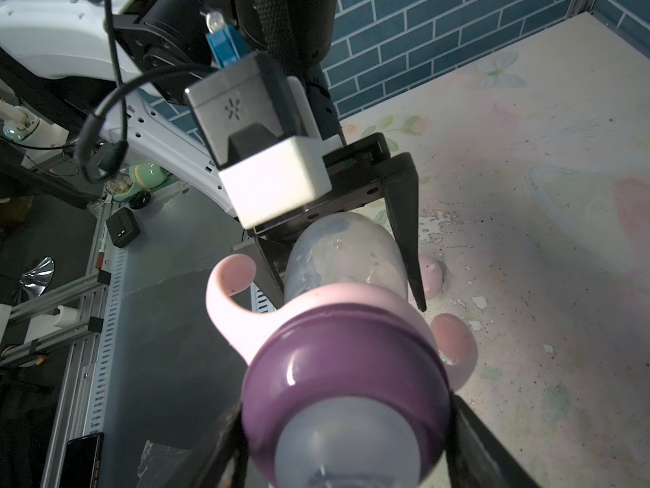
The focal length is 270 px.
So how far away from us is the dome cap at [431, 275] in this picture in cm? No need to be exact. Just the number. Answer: 41
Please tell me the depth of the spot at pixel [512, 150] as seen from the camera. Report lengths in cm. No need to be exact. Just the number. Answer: 50
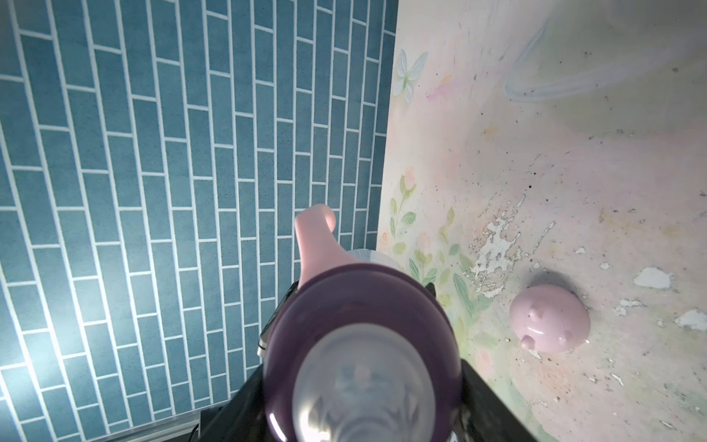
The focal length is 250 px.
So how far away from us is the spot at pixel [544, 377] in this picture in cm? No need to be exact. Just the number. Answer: 30
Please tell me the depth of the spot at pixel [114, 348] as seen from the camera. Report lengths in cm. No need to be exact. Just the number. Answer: 53
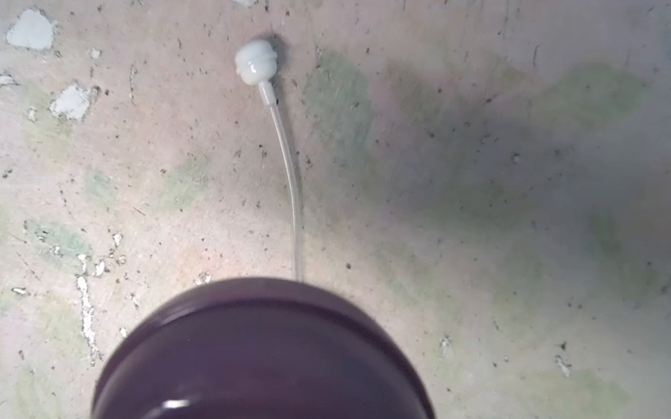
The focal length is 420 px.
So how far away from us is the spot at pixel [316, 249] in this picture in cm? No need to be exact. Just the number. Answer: 20
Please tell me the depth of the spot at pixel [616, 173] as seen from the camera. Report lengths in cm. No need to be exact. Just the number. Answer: 23
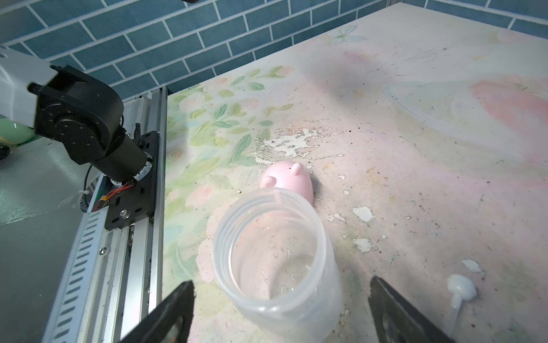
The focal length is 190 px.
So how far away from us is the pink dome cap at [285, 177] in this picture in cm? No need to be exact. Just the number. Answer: 21
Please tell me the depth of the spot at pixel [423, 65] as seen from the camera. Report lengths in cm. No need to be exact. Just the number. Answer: 37
